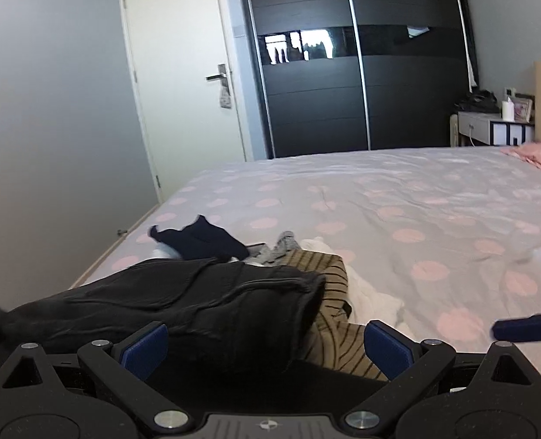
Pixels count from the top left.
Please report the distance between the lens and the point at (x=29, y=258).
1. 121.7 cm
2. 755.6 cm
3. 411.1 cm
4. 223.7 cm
1
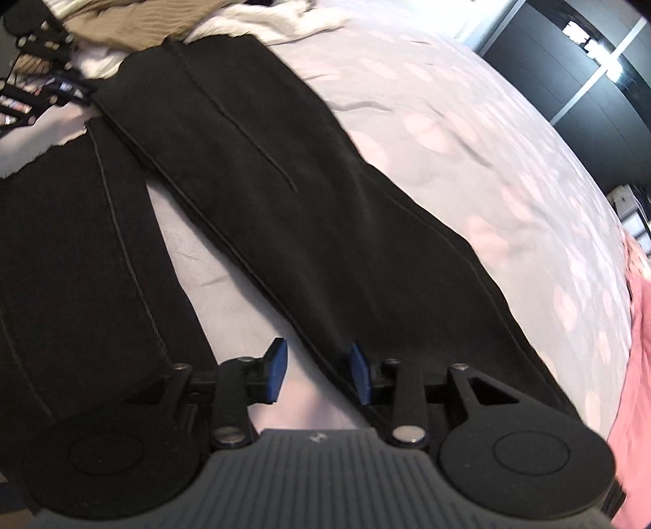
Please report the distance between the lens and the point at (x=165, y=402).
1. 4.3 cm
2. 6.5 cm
2
